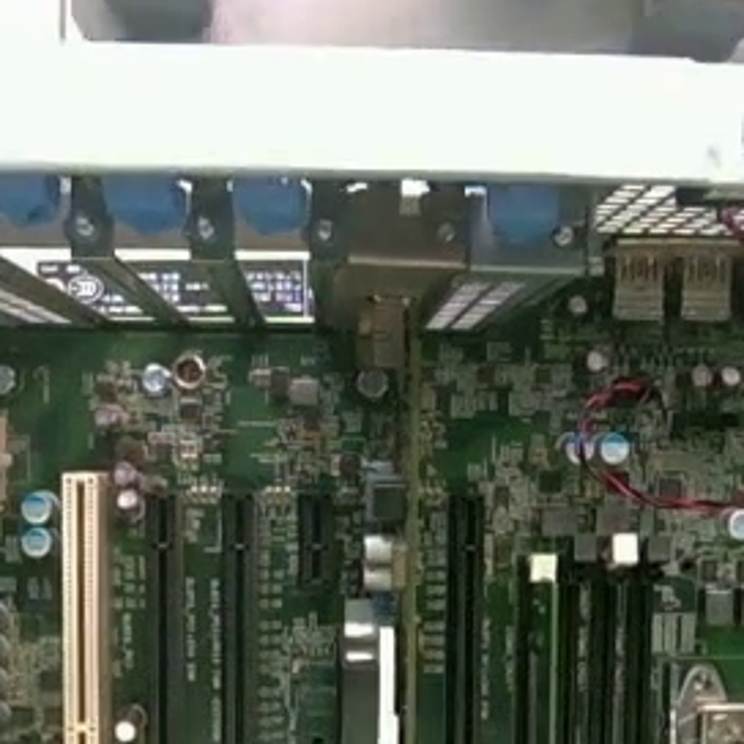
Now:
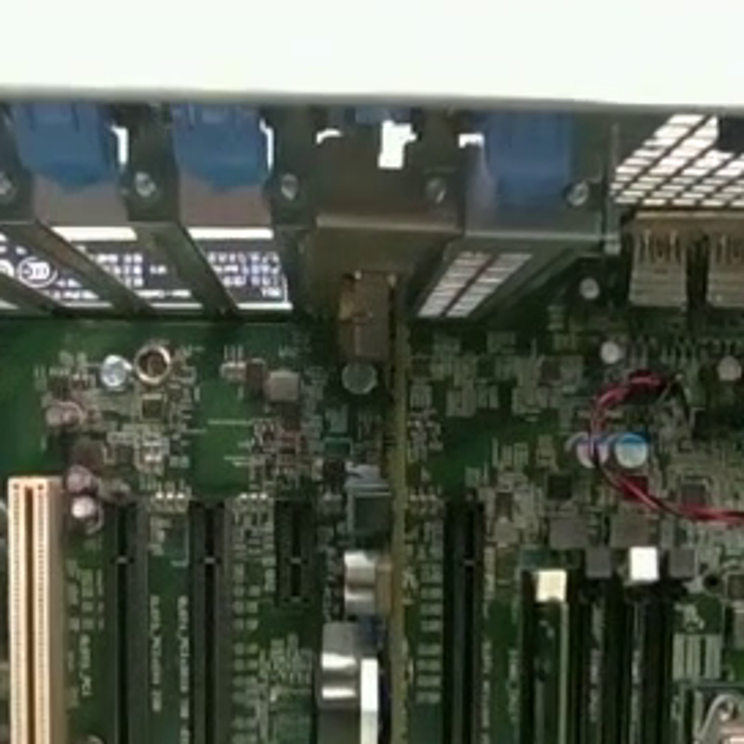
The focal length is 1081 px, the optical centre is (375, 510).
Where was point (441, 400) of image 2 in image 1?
[445, 403]
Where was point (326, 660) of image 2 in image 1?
[350, 630]
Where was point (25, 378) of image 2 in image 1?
[75, 384]
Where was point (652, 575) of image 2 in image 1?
[633, 559]
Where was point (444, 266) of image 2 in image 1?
[451, 291]
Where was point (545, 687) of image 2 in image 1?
[538, 660]
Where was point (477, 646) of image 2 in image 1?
[477, 623]
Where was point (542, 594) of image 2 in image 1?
[535, 576]
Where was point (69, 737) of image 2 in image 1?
[114, 704]
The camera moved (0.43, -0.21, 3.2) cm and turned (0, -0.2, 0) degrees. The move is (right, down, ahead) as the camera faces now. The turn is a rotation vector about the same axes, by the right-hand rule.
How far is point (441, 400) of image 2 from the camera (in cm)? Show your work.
Same point in image 1: (445, 403)
Lens distortion: small
Without the rotation = (445, 403) rotated by (0, 0.2, 0) degrees = (449, 403)
Parallax in x = 449 - 441 = 8 px, too small to triangulate
Estimated depth ≈ 26.4 cm
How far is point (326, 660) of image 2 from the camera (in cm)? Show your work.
Same point in image 1: (350, 630)
Lens distortion: small
Without the rotation = (350, 630) rotated by (0, 0.2, 0) degrees = (354, 630)
Parallax in y = 630 - 660 = -30 px
Pixels from centre = 630 - 510 = 120 px
Depth = (focal length × move down - pixels from centre × move ahead) / parallax = (1081 × (-0.21) - 120 × 3.2) / (-30) = (-227.01 - 384) / (-30) = -611.01 / (-30) = 20.4 cm
